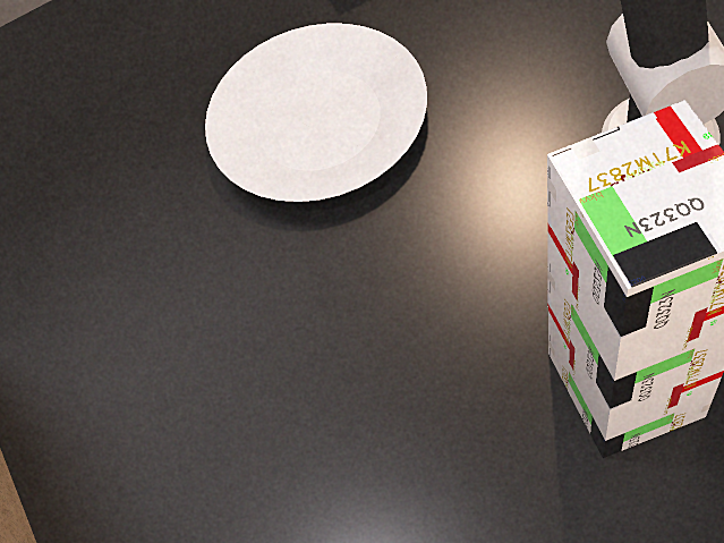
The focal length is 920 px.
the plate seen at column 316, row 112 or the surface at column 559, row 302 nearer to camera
The surface at column 559, row 302
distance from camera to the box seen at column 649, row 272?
Approximately 35.3 centimetres
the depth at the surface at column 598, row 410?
Approximately 48.5 centimetres
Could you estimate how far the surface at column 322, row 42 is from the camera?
Approximately 70.6 centimetres
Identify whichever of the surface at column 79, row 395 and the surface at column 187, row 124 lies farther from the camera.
The surface at column 187, row 124
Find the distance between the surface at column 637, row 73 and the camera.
Approximately 51.7 centimetres
